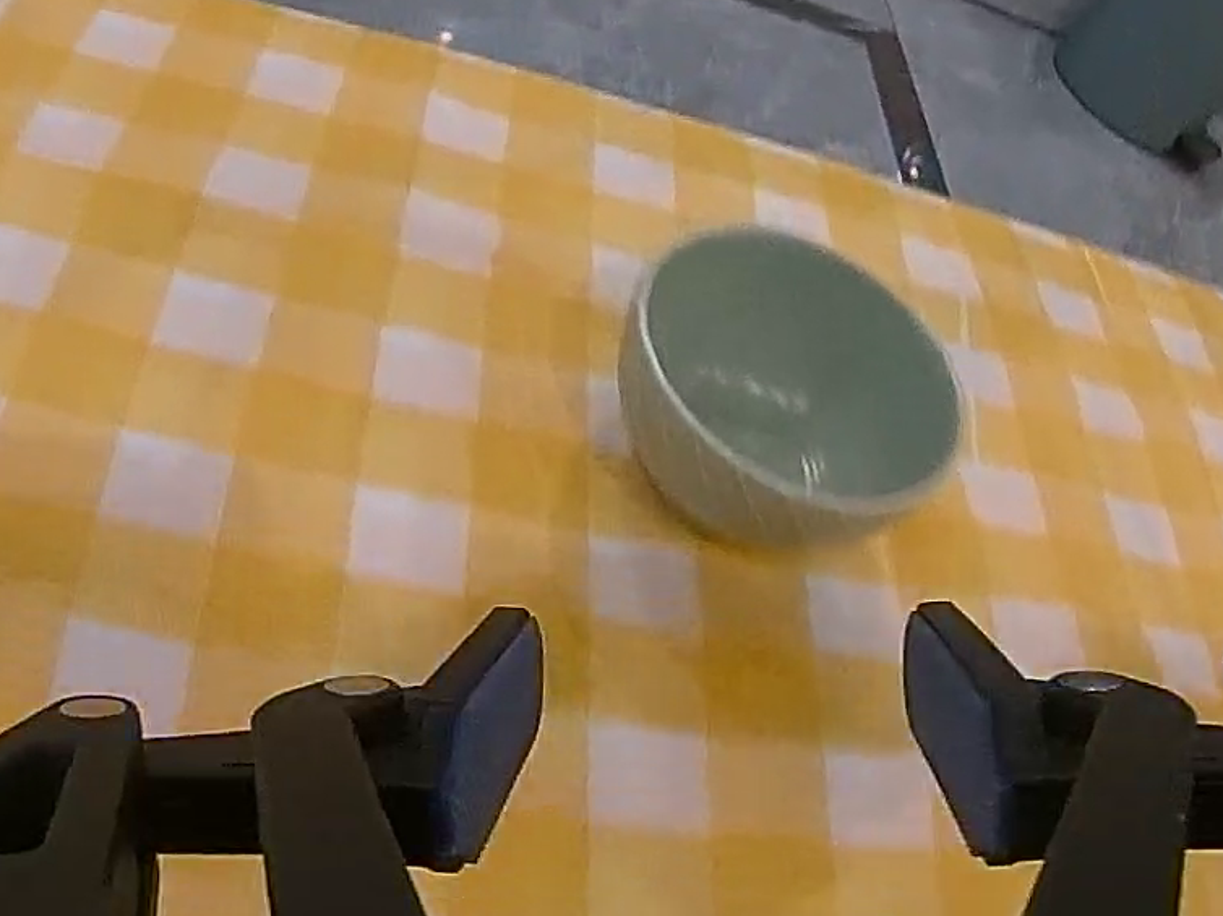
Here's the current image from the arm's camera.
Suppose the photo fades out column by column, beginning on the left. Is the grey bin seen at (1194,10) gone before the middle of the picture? No
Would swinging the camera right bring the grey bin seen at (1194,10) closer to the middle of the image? Yes
